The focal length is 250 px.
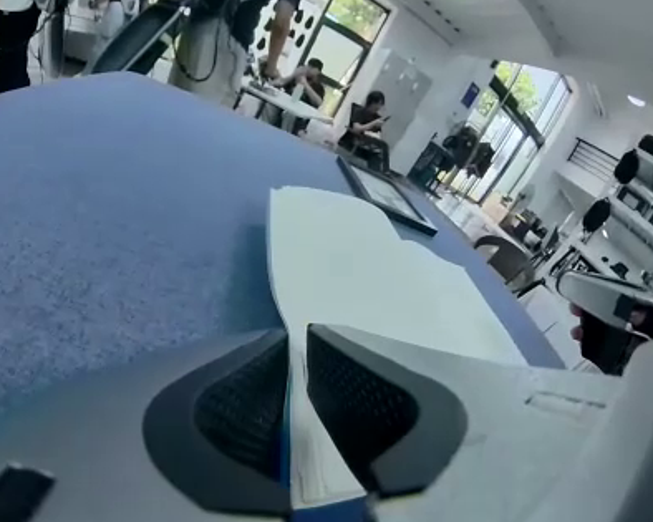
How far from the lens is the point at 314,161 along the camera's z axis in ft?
1.39

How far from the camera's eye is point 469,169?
4536mm

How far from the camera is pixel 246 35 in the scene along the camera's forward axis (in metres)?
0.69

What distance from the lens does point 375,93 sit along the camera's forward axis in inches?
107.06

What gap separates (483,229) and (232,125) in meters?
4.80

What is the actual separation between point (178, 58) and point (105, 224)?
1.01 meters

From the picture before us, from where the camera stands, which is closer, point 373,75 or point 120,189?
point 120,189

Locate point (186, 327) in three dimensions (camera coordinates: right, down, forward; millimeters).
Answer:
(-74, 39, 125)

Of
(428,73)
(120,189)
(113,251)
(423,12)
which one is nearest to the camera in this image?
(113,251)

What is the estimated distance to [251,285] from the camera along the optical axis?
16.8 cm

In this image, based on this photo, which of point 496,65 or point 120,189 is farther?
point 496,65

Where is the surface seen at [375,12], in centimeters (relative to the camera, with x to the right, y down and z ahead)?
(87.7, -368.8, 262.0)

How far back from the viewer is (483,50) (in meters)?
2.62

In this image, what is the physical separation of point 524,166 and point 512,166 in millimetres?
478

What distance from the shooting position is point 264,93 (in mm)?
1156

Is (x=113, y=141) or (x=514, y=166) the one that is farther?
(x=514, y=166)

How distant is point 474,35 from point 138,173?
486.6 cm

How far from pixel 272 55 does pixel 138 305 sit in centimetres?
119.4

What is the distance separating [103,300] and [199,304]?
2.10 inches

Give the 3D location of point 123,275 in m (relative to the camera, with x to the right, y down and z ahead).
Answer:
(-0.116, 0.014, 0.121)

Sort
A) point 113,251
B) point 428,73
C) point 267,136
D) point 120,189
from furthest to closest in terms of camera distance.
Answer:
point 428,73
point 267,136
point 120,189
point 113,251

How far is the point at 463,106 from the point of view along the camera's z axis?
153.58 inches

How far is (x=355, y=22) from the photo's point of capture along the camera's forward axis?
2699 mm
